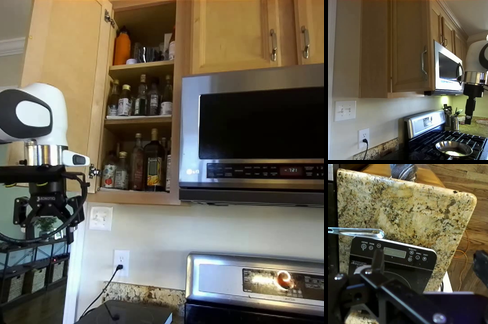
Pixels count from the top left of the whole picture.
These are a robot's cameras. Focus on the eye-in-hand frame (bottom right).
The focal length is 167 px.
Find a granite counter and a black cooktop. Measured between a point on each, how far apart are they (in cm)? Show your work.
Granite counter: pixel (406, 205), depth: about 52.4 cm
Black cooktop: pixel (393, 258), depth: about 57.4 cm
Offset across the image: about 17.5 cm
Depth offset = 57.4 - 52.4 = 5.0 cm
Straight-line distance = sqrt(offset across the image^2 + depth offset^2) = sqrt(17.5^2 + 5.0^2) = 18.2 cm
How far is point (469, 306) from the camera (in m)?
0.087
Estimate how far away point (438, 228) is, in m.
0.563
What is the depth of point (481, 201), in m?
1.432
